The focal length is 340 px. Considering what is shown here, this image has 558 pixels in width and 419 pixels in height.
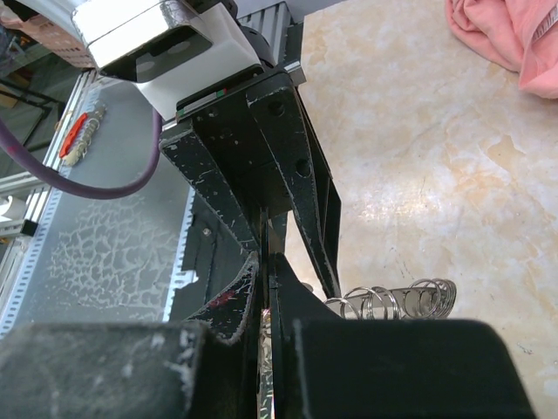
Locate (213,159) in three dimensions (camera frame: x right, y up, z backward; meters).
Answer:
(-0.032, 0.026, -0.167)

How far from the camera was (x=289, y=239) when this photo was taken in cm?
42.3

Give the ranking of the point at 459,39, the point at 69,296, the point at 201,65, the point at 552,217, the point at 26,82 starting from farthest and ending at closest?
the point at 26,82 → the point at 69,296 → the point at 459,39 → the point at 552,217 → the point at 201,65

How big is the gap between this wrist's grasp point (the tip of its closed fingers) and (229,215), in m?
0.04

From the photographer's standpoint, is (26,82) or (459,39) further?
(26,82)

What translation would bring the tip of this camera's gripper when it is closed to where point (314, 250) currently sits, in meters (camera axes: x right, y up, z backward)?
(0.022, 0.000, -0.030)

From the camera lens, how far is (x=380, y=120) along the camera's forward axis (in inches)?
16.91

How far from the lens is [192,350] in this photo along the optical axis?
0.03 m

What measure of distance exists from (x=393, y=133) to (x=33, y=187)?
28.93 inches

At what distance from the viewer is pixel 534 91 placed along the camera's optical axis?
0.32 meters

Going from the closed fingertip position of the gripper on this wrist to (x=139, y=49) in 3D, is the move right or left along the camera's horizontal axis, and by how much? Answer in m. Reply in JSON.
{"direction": "left", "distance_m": 0.048}

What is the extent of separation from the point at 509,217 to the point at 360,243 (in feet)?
0.47

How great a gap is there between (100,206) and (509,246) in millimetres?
609

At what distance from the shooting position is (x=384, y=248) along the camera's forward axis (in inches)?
14.38

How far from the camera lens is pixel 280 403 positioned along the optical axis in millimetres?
64

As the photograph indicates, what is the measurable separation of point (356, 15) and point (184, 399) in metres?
0.60

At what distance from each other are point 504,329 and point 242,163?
0.27 meters

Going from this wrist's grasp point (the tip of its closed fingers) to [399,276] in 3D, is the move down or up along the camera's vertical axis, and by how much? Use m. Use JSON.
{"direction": "down", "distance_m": 0.045}

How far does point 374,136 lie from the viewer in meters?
0.42

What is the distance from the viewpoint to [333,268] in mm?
196

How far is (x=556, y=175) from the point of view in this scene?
1.048 feet

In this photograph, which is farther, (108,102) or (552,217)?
(108,102)

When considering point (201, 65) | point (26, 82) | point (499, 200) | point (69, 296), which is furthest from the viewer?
point (26, 82)

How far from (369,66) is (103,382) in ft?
1.68

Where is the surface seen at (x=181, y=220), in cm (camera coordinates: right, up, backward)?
(-14.4, -1.2, -50.8)

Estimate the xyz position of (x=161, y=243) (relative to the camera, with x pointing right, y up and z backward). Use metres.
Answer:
(-0.174, -0.047, -0.506)
